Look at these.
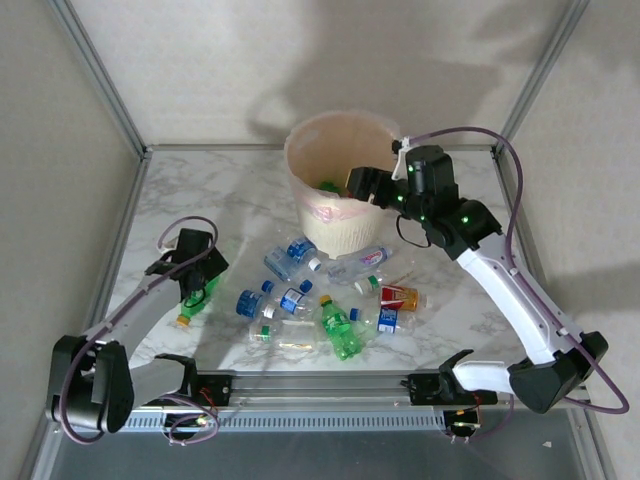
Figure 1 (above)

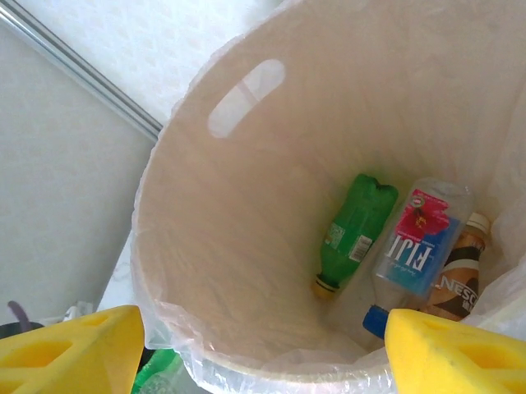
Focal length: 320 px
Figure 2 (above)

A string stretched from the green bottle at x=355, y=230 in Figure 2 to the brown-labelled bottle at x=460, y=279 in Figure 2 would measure 11 centimetres.
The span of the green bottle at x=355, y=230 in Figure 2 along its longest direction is 16 centimetres.
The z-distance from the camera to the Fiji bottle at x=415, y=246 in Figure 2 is 30 centimetres.
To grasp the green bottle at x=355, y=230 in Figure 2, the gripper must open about 5 centimetres.
